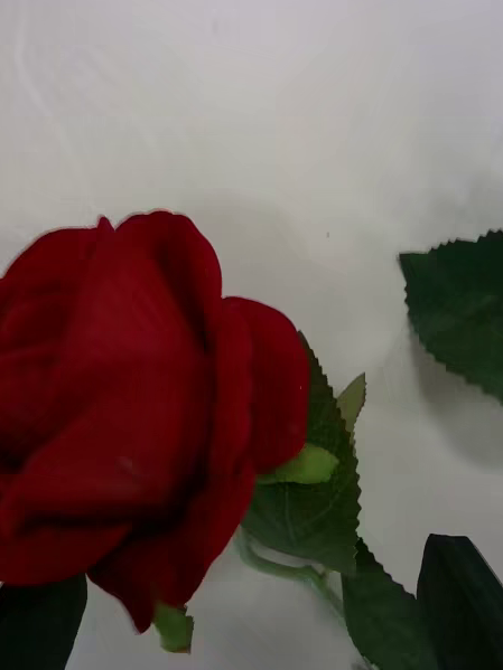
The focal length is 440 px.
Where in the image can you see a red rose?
(134, 409)

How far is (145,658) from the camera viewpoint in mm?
154

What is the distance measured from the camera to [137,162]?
13.5cm

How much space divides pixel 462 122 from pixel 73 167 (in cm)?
14.2

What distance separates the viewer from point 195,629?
0.158 meters

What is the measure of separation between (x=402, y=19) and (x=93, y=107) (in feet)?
0.373

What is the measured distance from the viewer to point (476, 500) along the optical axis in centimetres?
18.9

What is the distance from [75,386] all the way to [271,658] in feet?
0.489

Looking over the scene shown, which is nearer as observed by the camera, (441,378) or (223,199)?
(223,199)

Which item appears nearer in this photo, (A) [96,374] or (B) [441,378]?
(A) [96,374]

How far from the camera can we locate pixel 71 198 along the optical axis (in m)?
0.131

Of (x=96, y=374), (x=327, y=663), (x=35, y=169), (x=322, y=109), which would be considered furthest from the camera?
(x=327, y=663)

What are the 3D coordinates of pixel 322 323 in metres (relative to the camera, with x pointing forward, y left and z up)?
(0.159, -0.025, 0.004)

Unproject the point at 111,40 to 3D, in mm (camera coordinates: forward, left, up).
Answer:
(129, 42, 88)

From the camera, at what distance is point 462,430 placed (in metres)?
0.182

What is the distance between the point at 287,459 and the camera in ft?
0.374

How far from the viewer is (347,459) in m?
0.110

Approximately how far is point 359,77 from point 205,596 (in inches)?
7.61
